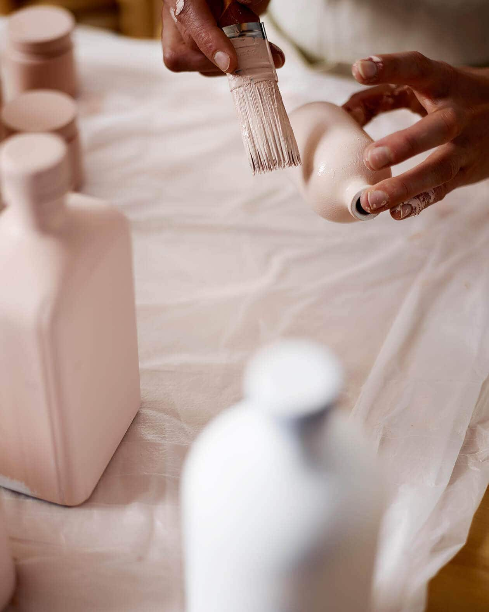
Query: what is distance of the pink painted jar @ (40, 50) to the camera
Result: From where the picture was taken, the pink painted jar @ (40, 50) is about 38.2 inches away.
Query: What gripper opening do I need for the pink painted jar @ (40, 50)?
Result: The breadth of the pink painted jar @ (40, 50) is about 3.0 inches.
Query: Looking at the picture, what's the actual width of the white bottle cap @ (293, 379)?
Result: The white bottle cap @ (293, 379) is roughly 1.9 inches across.
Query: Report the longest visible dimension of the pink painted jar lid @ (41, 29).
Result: The estimate for the length of the pink painted jar lid @ (41, 29) is 2.4 inches.
